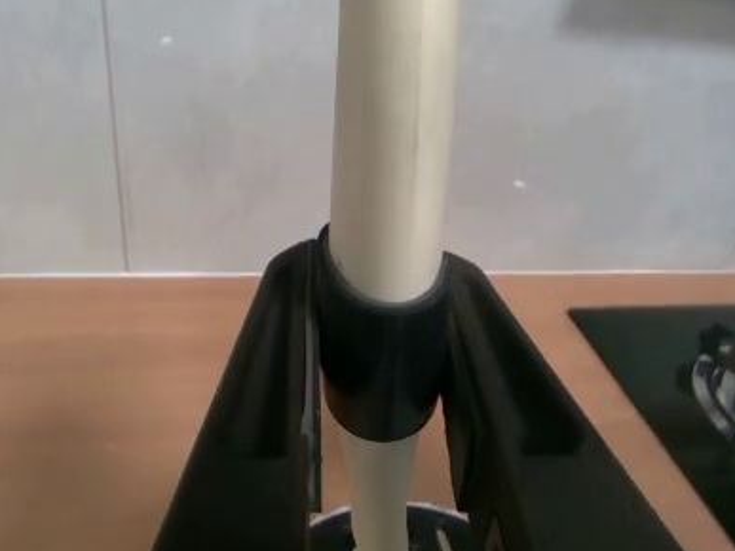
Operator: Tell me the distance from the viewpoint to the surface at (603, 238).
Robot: 0.824 m.
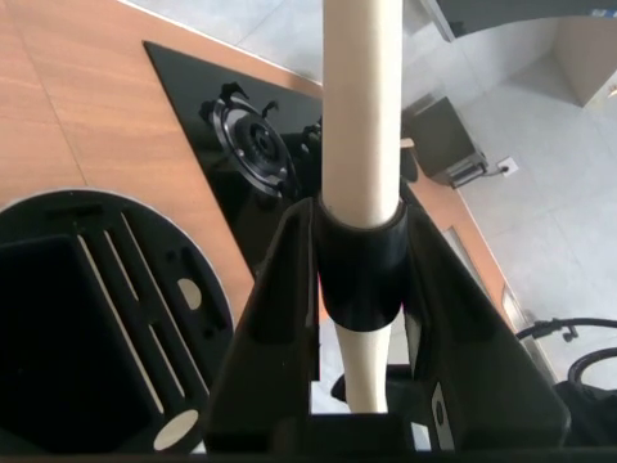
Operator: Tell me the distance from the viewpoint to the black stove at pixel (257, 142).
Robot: 0.683 m.
